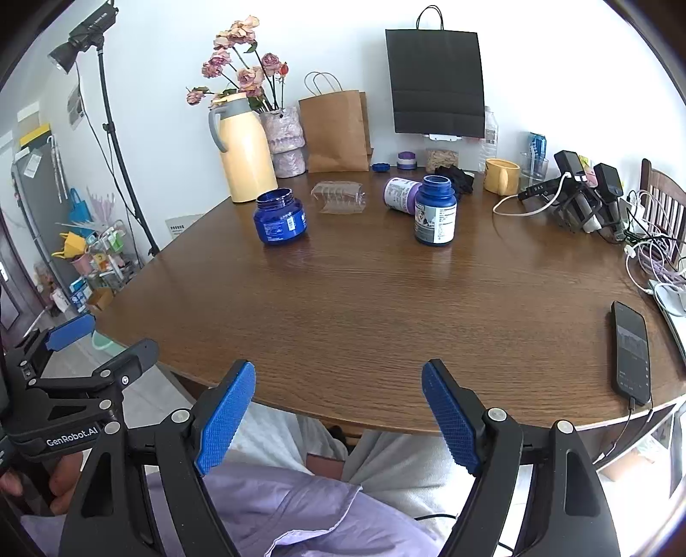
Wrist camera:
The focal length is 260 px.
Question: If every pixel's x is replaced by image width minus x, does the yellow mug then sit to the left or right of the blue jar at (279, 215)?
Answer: left

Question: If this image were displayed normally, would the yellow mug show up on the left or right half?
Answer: right

